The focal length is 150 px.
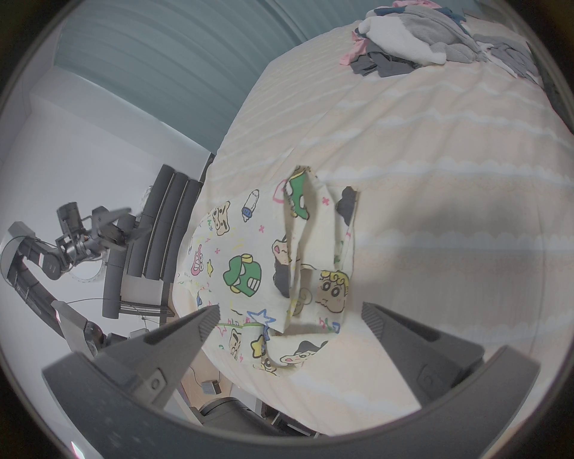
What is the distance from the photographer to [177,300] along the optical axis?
0.348 m

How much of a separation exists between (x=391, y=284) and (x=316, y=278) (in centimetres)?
7.0

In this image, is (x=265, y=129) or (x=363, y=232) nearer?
(x=363, y=232)

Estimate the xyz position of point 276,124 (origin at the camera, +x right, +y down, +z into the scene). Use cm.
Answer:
(-2.5, -24.4, 31.9)

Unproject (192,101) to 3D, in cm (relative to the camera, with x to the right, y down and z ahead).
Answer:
(-94.8, -129.2, 112.2)

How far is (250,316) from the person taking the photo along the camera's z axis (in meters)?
0.138

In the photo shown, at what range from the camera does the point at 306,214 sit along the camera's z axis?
12.4 centimetres

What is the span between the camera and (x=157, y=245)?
4.130ft

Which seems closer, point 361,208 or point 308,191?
point 308,191

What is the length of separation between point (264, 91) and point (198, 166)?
1.620m

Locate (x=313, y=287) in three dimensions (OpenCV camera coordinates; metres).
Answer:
(0.026, 0.057, 0.147)

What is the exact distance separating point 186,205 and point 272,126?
5.459ft

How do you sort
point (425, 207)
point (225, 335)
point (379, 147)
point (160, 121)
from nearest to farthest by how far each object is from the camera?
point (425, 207), point (379, 147), point (225, 335), point (160, 121)

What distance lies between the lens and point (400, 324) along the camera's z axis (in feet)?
0.181

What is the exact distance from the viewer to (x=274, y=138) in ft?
0.982

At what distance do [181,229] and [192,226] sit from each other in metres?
1.354

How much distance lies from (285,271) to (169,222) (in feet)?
5.796

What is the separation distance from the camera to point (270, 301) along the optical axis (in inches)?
5.20

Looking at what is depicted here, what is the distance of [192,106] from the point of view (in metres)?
1.177

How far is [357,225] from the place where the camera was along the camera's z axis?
0.143 m

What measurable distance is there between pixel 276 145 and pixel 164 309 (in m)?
2.103

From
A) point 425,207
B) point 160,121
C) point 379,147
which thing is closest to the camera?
point 425,207

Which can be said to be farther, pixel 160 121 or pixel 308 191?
pixel 160 121
